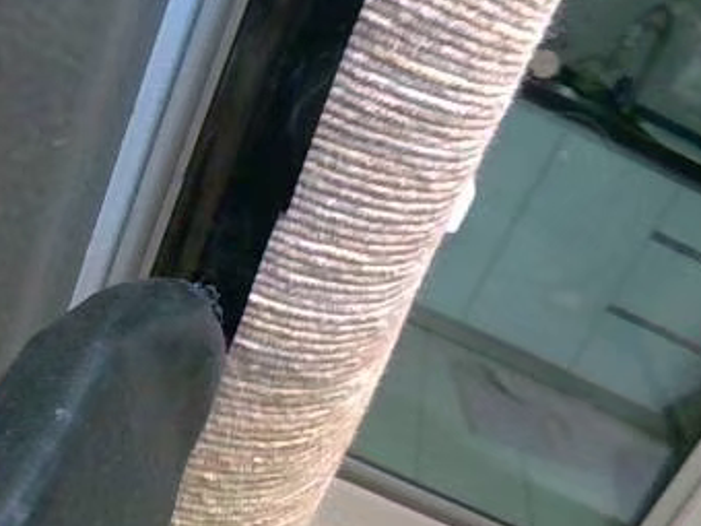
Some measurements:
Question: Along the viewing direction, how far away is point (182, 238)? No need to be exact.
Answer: Approximately 0.11 m.

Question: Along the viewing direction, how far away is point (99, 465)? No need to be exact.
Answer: Approximately 0.07 m.

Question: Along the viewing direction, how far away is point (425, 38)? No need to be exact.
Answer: Approximately 0.09 m.

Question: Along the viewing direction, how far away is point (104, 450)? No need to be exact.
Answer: Approximately 0.07 m.

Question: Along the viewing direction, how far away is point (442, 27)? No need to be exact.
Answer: Approximately 0.09 m.

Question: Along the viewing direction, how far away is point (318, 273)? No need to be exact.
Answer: Approximately 0.11 m.

